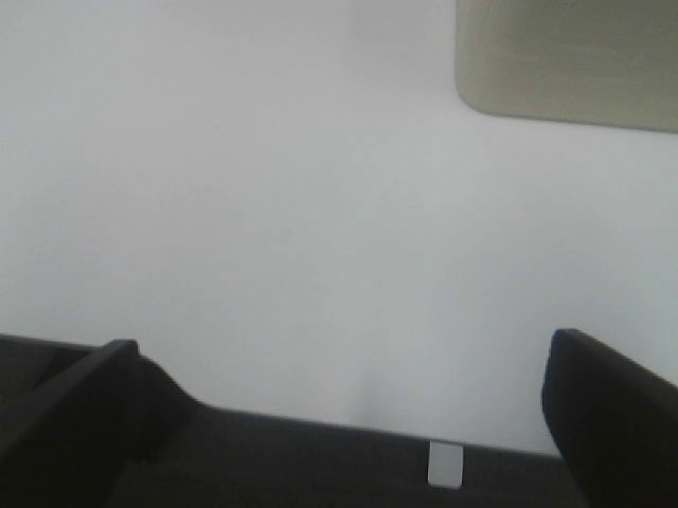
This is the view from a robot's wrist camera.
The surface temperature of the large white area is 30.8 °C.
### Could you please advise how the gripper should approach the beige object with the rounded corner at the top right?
Approach it slowly and grip it gently, since only part of it is in view and its shape isn't fully clear.

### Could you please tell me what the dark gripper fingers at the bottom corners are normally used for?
They are normally used for grasping and holding objects.

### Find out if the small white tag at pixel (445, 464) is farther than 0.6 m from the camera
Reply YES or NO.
NO.

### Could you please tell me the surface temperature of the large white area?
30.8 °C

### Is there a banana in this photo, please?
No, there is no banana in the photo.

